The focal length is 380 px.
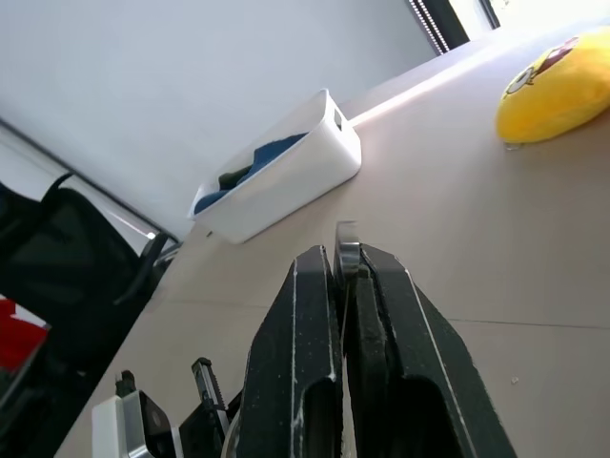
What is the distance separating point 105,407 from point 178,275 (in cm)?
48.5

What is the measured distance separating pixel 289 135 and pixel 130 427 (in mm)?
390

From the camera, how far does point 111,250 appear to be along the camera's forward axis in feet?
3.425

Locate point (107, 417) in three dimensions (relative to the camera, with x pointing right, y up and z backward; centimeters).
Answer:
(-11.3, -11.0, -21.7)

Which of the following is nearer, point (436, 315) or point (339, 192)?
point (436, 315)

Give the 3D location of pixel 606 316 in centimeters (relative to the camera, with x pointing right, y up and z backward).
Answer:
(15.6, -4.5, -18.9)

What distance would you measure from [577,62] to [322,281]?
0.921ft

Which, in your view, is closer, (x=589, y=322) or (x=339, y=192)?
(x=589, y=322)

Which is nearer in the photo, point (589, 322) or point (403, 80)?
point (589, 322)

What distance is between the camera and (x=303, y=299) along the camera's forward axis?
6.9cm

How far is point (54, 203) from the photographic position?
0.982 metres

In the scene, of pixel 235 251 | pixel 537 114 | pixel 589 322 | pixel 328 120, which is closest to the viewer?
pixel 589 322

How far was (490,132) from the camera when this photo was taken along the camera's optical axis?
330 mm

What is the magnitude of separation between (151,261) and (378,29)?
0.765m

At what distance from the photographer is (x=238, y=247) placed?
566 mm

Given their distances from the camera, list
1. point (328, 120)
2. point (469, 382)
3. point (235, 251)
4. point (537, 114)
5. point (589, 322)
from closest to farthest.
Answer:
point (469, 382), point (589, 322), point (537, 114), point (328, 120), point (235, 251)

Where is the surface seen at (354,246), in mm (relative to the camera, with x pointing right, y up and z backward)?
(11, -4, -77)

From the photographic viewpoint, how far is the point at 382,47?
79.8 centimetres

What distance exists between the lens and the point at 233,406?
29.3cm

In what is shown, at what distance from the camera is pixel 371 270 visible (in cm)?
7.7

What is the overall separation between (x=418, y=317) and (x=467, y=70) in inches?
17.42

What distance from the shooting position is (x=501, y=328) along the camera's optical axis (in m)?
0.222

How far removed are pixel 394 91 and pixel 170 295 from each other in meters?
0.498
